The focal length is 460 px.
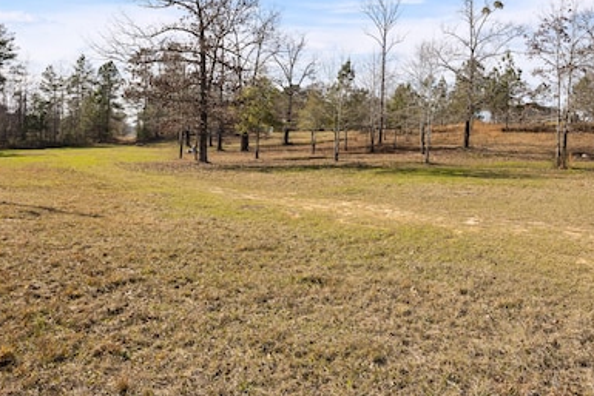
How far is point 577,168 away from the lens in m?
22.4

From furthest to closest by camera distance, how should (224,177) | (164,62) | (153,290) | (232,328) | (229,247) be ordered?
(164,62), (224,177), (229,247), (153,290), (232,328)

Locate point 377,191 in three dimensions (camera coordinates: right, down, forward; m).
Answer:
(2.78, -0.22, 15.61)

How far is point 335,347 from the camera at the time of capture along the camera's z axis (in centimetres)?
460

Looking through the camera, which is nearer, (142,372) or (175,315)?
(142,372)

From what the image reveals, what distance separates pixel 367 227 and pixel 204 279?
4.43 meters

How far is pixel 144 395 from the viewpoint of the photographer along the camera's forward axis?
3954 mm

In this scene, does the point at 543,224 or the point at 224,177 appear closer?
the point at 543,224

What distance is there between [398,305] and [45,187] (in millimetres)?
12393

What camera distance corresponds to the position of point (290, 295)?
603 centimetres

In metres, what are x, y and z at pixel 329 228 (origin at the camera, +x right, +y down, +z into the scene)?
(0.72, 0.63, 9.84)

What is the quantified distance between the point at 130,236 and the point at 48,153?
29.8 metres

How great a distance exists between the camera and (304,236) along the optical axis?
29.9ft

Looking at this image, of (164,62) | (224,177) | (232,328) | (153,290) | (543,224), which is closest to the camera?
(232,328)

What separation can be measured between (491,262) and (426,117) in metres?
21.5

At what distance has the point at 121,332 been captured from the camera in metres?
5.05

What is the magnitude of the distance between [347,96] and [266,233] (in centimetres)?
2524

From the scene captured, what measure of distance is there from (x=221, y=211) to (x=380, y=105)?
26868 millimetres

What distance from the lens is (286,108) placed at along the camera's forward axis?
42.0 m

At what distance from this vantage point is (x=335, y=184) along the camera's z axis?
17.5 meters

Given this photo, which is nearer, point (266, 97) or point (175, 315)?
point (175, 315)

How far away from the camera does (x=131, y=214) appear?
10727 mm

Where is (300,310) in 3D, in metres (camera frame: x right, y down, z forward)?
(0.07, 1.28, 5.54)
